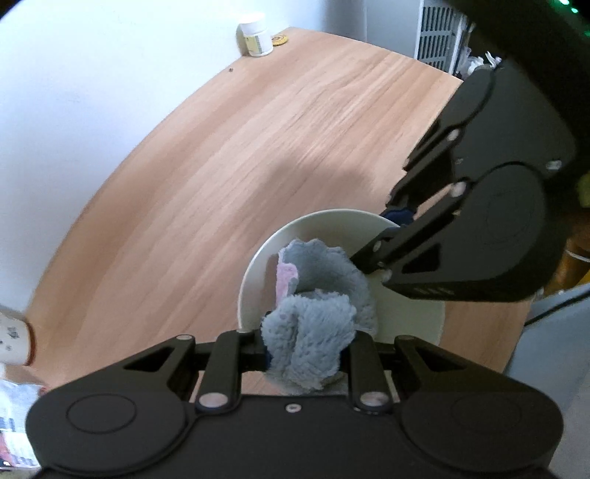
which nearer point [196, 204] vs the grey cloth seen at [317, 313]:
the grey cloth seen at [317, 313]
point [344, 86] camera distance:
0.307 m
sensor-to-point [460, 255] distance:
0.075 m
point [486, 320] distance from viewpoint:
0.188 m
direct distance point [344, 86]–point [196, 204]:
0.234 m
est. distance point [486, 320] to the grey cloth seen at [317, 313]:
0.179 m
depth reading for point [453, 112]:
0.118 m
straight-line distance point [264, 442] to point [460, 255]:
0.075 m
